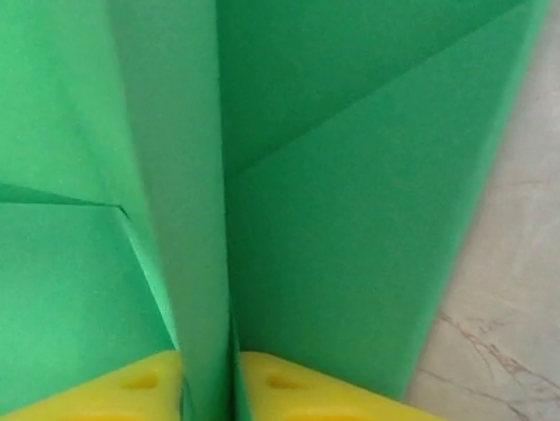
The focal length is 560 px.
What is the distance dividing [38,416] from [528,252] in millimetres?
62

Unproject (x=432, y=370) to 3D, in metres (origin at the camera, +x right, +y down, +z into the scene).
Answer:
(0.020, 0.021, 0.080)

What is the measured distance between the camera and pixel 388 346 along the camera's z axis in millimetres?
80

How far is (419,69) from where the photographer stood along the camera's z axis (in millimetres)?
67

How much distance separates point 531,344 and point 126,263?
0.06m

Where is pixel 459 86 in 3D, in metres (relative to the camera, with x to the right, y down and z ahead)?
(0.020, -0.014, 0.066)

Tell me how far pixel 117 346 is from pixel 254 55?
0.184 feet

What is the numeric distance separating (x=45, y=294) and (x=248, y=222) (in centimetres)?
3.9

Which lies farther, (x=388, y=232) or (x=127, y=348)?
(x=127, y=348)

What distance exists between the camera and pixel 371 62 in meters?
0.07

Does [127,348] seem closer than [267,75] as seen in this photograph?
No

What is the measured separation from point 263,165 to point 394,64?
0.072 ft

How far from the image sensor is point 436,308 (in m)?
0.08

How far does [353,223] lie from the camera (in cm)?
7.6

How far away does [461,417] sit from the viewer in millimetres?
80

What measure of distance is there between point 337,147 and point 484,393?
0.121 feet

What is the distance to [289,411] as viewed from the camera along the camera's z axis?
2.82 inches

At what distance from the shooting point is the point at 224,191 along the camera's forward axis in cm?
8.2

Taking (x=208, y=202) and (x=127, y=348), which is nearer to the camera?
(x=208, y=202)

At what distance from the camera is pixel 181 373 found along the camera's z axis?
80 millimetres

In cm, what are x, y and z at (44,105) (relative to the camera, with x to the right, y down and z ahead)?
(-3.6, -1.6, 8.0)
